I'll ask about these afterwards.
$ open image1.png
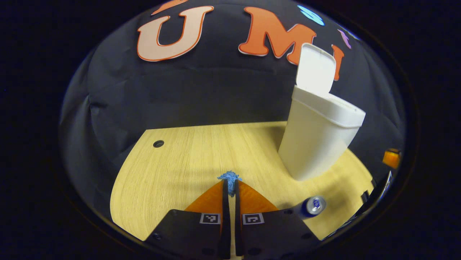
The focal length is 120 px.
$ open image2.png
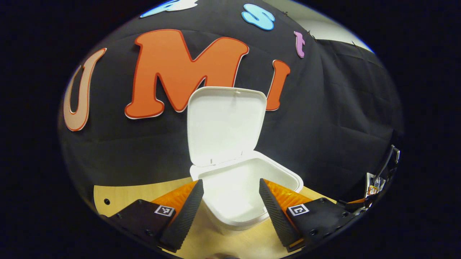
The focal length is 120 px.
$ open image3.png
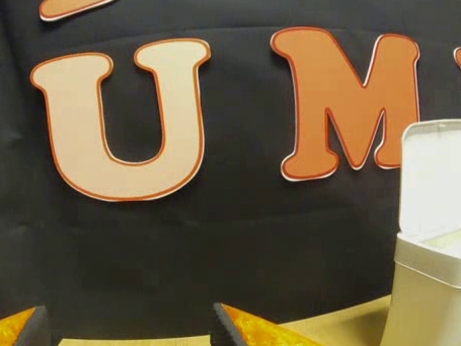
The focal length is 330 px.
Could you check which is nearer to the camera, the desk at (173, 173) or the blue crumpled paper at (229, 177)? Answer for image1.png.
blue crumpled paper
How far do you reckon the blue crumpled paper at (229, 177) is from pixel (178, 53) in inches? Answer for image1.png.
19.7
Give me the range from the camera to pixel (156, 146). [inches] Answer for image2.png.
14.4
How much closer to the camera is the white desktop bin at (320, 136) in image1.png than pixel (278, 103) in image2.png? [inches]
10.5
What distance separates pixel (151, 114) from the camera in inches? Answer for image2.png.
11.7
